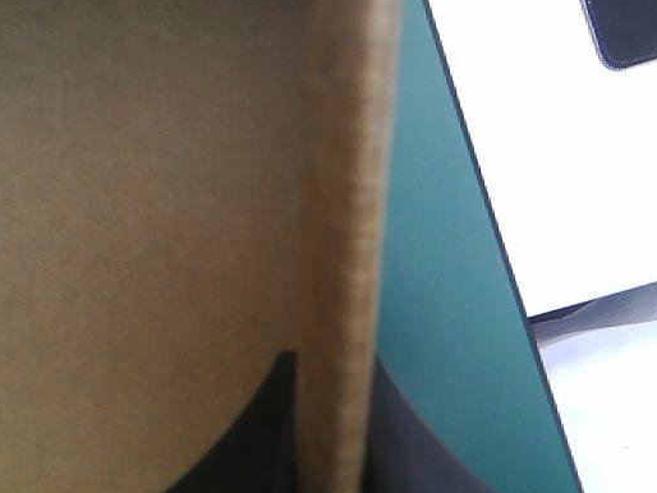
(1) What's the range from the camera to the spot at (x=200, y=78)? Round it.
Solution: 15cm
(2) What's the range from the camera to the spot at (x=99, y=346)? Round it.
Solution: 17cm
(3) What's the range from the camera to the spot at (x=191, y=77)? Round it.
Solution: 15cm
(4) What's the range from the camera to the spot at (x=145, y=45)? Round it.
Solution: 15cm
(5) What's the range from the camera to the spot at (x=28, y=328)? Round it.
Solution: 17cm
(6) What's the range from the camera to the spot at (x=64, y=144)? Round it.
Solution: 16cm
